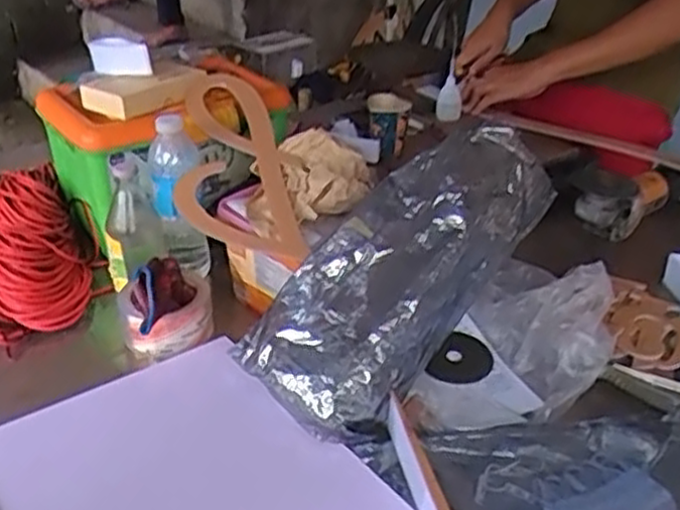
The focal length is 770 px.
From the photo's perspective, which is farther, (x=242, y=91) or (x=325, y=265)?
(x=242, y=91)

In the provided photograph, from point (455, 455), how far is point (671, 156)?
2.579ft

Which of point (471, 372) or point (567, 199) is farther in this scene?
point (567, 199)

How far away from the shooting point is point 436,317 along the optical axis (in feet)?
2.548

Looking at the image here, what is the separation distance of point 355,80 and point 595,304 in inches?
44.12

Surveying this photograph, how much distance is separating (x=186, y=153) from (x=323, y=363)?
33.9 centimetres

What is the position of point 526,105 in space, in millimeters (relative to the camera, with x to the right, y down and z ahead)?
(378, -303, 1573)

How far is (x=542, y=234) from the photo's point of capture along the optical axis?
1.130 meters

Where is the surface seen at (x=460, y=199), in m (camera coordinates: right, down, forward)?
(0.121, -0.056, 0.779)

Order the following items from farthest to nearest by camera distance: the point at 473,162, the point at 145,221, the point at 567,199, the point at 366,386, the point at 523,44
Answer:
the point at 523,44
the point at 567,199
the point at 145,221
the point at 473,162
the point at 366,386

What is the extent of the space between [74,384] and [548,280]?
0.534m

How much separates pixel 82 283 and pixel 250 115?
302 millimetres

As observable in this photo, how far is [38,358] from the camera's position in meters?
0.858

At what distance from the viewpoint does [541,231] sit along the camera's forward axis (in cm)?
112.5

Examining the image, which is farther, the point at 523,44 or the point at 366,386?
the point at 523,44

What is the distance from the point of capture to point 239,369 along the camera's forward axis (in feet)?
2.723

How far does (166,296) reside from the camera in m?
0.890

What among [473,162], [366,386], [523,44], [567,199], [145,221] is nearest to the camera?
[366,386]

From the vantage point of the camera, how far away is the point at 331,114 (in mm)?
1487

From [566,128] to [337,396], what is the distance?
0.902 meters

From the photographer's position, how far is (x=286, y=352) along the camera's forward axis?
776 millimetres

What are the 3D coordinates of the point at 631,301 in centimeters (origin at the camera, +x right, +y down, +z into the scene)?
(35.2, 5.7, 94.4)

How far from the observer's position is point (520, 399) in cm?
79.5
